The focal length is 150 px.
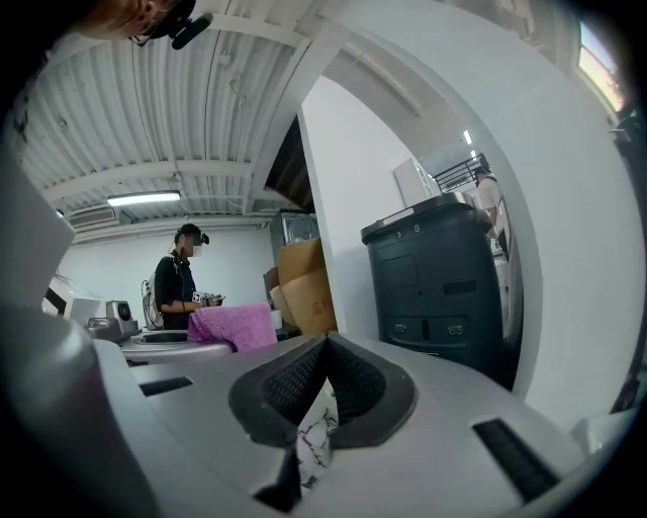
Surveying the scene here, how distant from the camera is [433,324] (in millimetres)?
494

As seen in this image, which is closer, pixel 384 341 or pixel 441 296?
pixel 441 296

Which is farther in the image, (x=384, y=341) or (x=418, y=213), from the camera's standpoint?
(x=384, y=341)

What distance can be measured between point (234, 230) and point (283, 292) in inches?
112.41

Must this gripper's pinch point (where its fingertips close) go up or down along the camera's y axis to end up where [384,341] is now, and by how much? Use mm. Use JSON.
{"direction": "down", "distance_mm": 366}

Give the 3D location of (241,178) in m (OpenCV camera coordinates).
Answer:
(-1.336, -1.289, 2.132)

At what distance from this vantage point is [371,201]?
118.2cm

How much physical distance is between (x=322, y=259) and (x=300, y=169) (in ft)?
5.345

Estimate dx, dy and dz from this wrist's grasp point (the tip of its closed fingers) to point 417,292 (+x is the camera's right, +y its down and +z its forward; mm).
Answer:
(377, 84, 442)

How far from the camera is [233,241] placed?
9.832 ft

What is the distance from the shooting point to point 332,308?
1.044 m

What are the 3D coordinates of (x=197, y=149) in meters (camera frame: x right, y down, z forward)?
(-1.575, -1.363, 1.338)

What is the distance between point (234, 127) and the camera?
50.00 inches

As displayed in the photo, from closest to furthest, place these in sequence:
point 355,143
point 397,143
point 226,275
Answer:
point 355,143, point 397,143, point 226,275

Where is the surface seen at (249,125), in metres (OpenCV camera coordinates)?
(-0.847, -1.501, 1.310)

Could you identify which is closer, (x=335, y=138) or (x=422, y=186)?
(x=335, y=138)

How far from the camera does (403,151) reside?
2150 millimetres

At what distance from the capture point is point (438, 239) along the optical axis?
0.482m

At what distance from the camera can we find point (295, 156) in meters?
1.744

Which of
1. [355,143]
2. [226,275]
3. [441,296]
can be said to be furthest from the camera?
[226,275]

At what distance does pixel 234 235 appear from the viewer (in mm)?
3027

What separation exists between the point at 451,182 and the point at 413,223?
572.1cm

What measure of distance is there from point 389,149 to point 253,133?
179.6cm

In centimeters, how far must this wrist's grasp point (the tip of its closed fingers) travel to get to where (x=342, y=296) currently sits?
76.2

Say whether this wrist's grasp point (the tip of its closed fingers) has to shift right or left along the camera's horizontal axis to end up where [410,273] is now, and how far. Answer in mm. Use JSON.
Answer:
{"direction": "right", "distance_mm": 357}

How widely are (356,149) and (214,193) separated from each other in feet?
8.077

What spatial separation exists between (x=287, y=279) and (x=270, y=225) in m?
1.326
